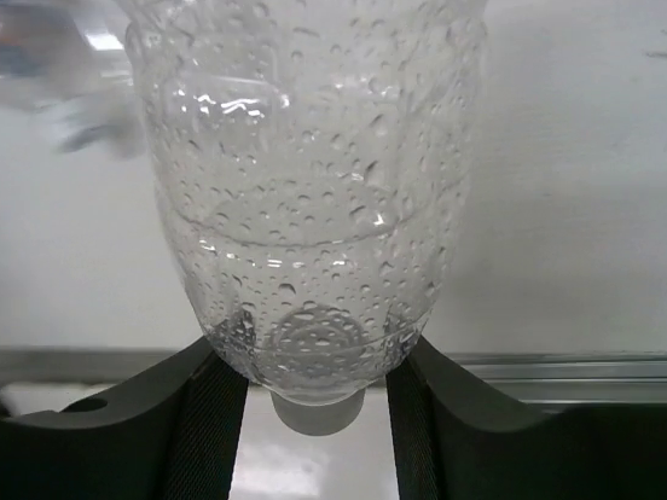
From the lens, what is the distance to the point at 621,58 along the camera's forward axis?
19.4cm

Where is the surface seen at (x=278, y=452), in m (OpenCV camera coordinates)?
(-0.041, 0.149, 0.344)

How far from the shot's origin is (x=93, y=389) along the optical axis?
39.1cm

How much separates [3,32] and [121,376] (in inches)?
9.90

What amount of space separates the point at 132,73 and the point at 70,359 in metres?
0.251

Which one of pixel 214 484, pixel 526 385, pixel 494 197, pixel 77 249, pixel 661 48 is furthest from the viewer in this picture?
pixel 77 249

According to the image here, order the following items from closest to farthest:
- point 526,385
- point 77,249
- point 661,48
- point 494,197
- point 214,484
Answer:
point 214,484 < point 661,48 < point 494,197 < point 526,385 < point 77,249

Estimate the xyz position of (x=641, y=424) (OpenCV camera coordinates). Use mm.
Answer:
(22, 12, 33)

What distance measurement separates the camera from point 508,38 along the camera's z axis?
205 mm

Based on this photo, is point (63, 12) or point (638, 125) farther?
point (63, 12)

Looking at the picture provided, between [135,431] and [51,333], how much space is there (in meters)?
0.386

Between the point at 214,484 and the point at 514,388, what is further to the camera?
the point at 514,388

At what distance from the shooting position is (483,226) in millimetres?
238

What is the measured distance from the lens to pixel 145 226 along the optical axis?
31.0cm

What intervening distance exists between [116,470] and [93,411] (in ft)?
0.053

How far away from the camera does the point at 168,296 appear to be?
0.327 m

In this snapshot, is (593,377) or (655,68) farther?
(593,377)

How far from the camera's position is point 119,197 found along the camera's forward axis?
12.13 inches

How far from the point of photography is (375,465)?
31.8 centimetres

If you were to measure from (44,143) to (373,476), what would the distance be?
0.315m

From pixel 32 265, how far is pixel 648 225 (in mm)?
403

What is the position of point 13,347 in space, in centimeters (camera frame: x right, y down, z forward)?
(-28.1, 8.6, 41.3)

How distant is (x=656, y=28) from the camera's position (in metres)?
0.186
